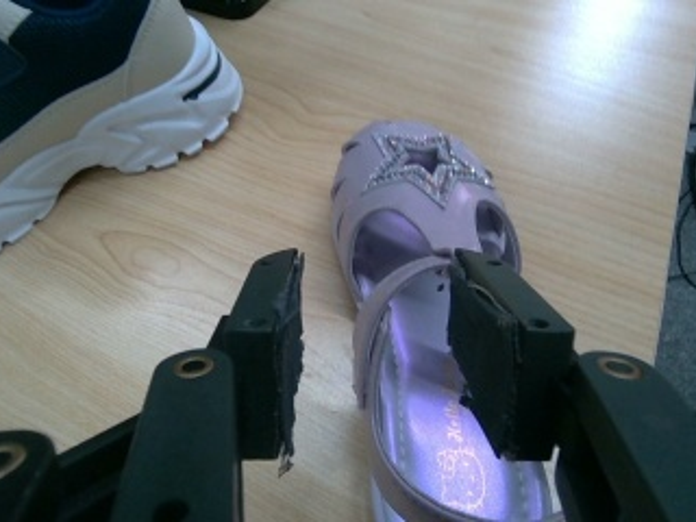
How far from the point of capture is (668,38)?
30.9 centimetres

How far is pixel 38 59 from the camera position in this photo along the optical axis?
0.176m

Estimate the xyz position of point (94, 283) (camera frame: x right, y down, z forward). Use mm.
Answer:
(-110, 10, 200)

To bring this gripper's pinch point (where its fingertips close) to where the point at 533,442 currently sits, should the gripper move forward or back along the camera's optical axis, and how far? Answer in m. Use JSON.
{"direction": "back", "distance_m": 0.034}

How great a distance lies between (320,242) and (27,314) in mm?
127

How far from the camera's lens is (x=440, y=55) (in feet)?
0.975

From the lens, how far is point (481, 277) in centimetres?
9.2

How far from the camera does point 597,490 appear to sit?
2.61 inches

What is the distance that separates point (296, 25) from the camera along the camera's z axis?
317 mm

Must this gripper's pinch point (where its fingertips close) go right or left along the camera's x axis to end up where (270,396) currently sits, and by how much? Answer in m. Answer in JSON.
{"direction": "left", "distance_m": 0.018}

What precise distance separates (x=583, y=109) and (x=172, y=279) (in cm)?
23.8

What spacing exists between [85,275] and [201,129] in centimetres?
9.0

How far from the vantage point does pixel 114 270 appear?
204 millimetres

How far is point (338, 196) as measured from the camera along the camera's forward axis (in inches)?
7.48

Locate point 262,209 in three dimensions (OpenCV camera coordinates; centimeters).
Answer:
(-4.1, -2.4, 22.4)

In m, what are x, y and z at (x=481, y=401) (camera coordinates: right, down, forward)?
(0.025, 0.026, 0.088)

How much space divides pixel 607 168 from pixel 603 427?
0.218 meters

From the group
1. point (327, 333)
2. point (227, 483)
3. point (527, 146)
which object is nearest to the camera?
point (227, 483)

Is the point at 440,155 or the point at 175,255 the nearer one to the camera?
the point at 440,155

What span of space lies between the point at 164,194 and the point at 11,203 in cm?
6.5

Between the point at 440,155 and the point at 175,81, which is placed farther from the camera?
the point at 175,81

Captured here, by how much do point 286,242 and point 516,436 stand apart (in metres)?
0.151

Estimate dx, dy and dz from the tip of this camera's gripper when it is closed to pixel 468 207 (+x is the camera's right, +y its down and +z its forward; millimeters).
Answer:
(35, -26, 49)

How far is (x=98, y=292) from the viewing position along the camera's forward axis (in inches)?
7.79

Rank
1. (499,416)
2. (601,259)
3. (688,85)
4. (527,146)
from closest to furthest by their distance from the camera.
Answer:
(499,416)
(601,259)
(527,146)
(688,85)

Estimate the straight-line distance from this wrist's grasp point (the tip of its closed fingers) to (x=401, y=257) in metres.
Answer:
0.052

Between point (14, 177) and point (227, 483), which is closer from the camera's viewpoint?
point (227, 483)
